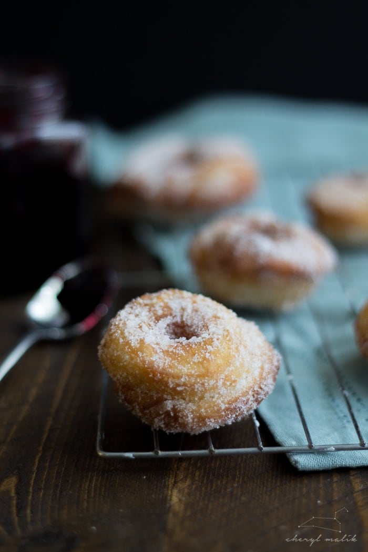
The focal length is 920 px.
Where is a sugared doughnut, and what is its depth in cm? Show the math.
Position in the image: (187, 361)
Endpoints: (101, 340), (274, 383)
Apparent size = √((274 - 101)² + (383 - 340)²) = 178 px
Real size ≈ 7.3 cm
Depth = focal length × real size / apparent size = 920 × 7.3 / 178 = 37.7 cm
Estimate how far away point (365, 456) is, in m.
0.378
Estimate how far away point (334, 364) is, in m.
0.442
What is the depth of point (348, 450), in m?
0.381
